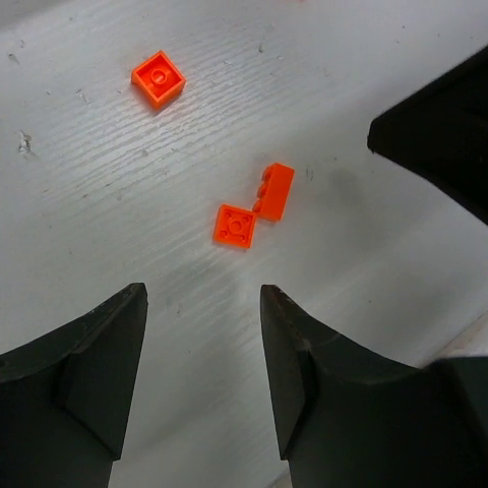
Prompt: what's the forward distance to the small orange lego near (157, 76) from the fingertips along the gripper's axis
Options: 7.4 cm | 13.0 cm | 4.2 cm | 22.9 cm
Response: 7.4 cm

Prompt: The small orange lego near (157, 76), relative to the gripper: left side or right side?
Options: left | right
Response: left

